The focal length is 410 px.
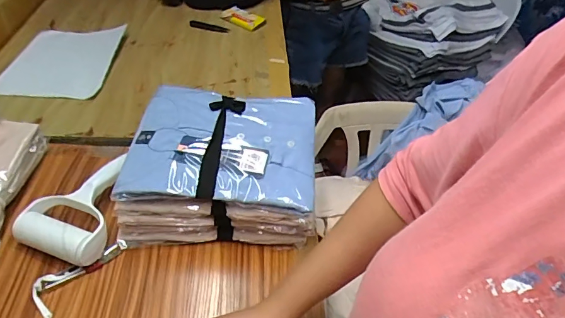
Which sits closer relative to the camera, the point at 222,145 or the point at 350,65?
the point at 222,145

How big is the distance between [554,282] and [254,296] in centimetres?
40.2

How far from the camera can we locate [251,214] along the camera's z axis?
523mm

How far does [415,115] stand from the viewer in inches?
39.81

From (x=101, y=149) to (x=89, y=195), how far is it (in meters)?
0.148

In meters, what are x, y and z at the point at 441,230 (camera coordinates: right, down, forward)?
(0.087, 0.039, 0.225)

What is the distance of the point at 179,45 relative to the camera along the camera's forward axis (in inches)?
37.61

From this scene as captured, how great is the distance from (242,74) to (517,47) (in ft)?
5.041

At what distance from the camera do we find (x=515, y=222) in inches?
7.50

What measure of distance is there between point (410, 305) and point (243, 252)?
1.239 feet

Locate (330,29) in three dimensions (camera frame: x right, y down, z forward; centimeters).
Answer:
(15.3, -41.5, 132.1)

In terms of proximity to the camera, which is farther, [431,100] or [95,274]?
[431,100]

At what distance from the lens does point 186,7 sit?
1079 mm

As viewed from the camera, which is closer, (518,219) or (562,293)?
(562,293)

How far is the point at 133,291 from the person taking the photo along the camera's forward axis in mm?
505

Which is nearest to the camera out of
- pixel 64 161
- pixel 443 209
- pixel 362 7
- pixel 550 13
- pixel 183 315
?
pixel 443 209

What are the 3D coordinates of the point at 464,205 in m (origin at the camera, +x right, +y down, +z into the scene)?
(0.097, 0.025, 0.219)

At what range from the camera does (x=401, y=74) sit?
5.116 ft

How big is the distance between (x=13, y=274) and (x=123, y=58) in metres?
0.484

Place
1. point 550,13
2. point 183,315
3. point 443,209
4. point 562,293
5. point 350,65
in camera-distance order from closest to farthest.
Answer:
point 562,293 → point 443,209 → point 183,315 → point 350,65 → point 550,13

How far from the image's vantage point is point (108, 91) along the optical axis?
2.552 ft

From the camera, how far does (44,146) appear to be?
64.5 centimetres

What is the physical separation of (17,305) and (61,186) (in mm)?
210
